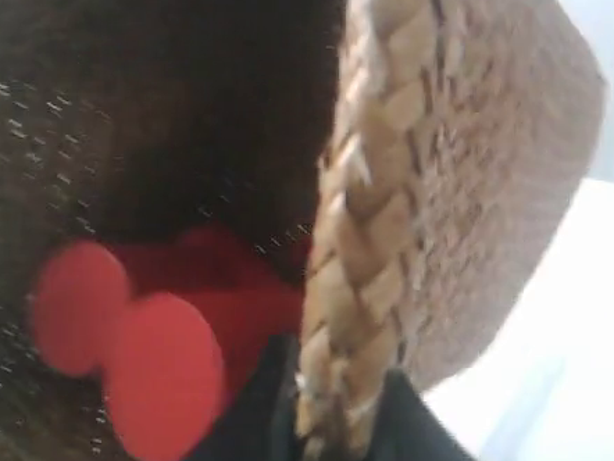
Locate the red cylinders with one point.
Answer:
(166, 381)

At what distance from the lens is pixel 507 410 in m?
0.485

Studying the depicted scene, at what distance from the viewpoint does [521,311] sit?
55.7cm

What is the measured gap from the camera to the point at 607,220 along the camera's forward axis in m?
0.639

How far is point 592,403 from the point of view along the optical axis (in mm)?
481

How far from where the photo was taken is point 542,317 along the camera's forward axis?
1.803ft

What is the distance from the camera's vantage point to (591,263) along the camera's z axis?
1.948ft

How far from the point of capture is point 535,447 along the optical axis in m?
0.459
